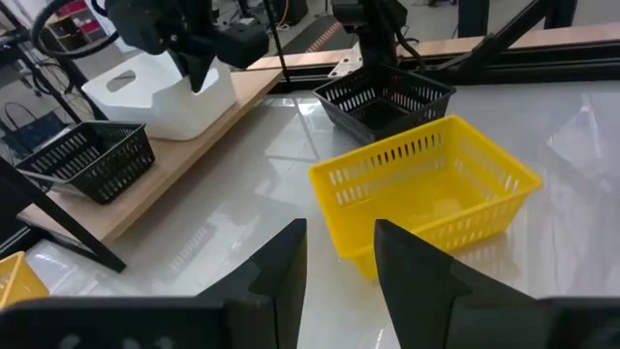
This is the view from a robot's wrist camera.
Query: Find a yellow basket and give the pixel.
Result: (425, 189)
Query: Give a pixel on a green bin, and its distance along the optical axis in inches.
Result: I can't see the green bin here.
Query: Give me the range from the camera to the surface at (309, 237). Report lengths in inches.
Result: about 12.9 inches
